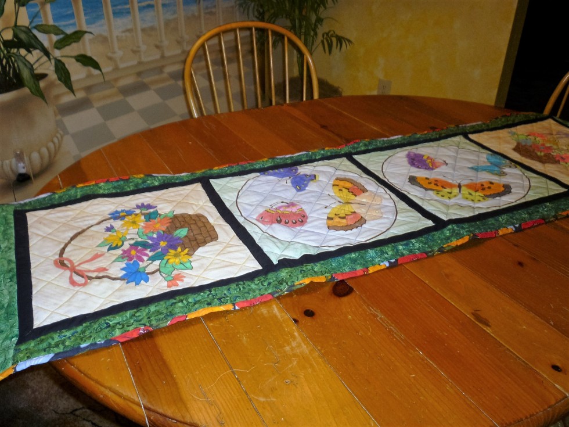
[INFO] Euclidean the circular quilt design at pixel (316,206)–the flower basket appliqué at pixel (143,245) (centimetres): 26.8
[INFO] closer to viewer point (464,298) vs the circular quilt design at pixel (316,206): point (464,298)
[INFO] Distance (point (105,308), point (285,264)) (centimetres): 24.3
[INFO] the flower basket appliqué at pixel (143,245) camera range (centimetres): 100.7
[INFO] point (285,264) camera depth (centimetres): 98.2
[INFO] camera range to point (10,239) (centimetres): 101.1
